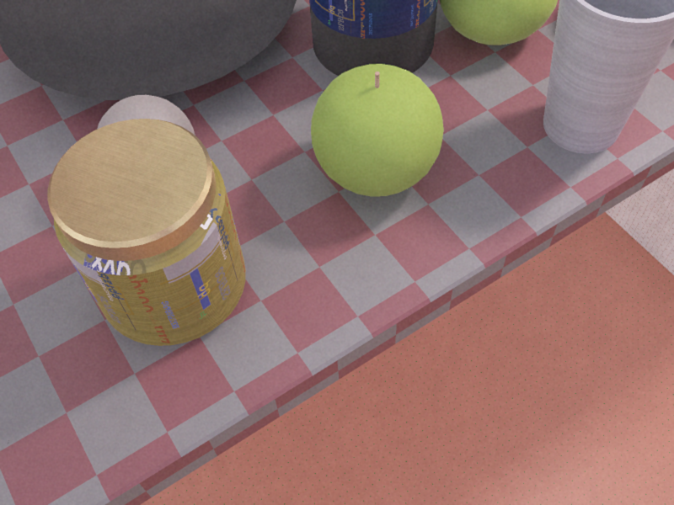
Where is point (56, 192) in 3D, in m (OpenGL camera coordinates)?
(-0.132, 0.028, -0.359)

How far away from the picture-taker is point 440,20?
0.562 meters

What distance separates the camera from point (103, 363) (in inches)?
16.55

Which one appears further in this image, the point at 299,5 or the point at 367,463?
the point at 367,463

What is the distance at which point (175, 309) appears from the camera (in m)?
0.389

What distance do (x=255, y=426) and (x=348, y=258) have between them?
11.0 cm

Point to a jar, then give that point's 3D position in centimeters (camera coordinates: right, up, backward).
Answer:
(149, 230), at (-8.5, 1.0, -34.5)

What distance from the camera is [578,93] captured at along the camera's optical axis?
445 millimetres

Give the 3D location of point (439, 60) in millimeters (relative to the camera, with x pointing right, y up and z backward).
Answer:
(72, 136, -540)

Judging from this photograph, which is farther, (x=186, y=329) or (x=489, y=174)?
(x=489, y=174)

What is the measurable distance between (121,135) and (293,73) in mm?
191

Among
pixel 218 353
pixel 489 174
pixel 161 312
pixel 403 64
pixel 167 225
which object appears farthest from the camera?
pixel 403 64

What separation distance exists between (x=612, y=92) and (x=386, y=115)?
0.434 ft

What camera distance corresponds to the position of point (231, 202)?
0.478 metres

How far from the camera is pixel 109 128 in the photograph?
380 millimetres

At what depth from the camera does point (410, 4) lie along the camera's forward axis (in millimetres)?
481

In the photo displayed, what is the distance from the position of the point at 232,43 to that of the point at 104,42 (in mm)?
95

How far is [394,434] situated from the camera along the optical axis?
1076mm
